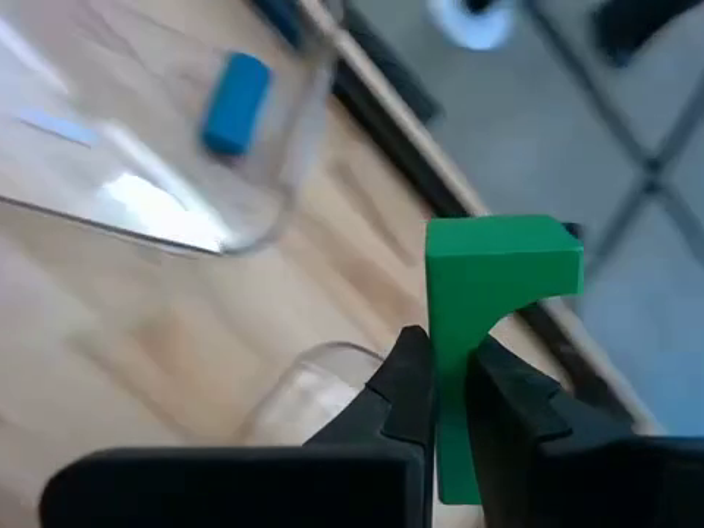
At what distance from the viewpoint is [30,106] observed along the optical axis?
1.007 ft

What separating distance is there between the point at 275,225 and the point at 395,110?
0.131 metres

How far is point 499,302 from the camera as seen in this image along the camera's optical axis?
86 mm

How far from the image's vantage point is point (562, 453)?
0.172 ft

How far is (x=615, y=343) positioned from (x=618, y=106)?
85.3 centimetres

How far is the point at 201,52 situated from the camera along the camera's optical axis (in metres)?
0.344

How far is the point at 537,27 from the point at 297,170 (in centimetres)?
151.7

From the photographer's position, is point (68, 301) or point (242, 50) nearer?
point (68, 301)

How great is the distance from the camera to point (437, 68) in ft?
4.341

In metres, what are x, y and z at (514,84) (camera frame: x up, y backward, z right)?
(0.570, -1.451, 0.514)

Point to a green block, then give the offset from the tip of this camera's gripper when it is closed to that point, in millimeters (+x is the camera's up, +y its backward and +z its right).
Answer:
(492, 286), offset (15, 21, 2)

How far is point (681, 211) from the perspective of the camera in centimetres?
167.6

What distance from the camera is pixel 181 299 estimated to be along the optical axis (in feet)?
1.055

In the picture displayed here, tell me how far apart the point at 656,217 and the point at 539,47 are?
2.466ft

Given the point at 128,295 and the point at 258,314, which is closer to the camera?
the point at 128,295

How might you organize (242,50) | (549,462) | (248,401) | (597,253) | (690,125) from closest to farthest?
1. (549,462)
2. (248,401)
3. (242,50)
4. (597,253)
5. (690,125)

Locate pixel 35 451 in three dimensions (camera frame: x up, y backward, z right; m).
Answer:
(-0.106, -0.288, -0.177)

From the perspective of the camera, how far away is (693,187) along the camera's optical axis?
5.628 ft
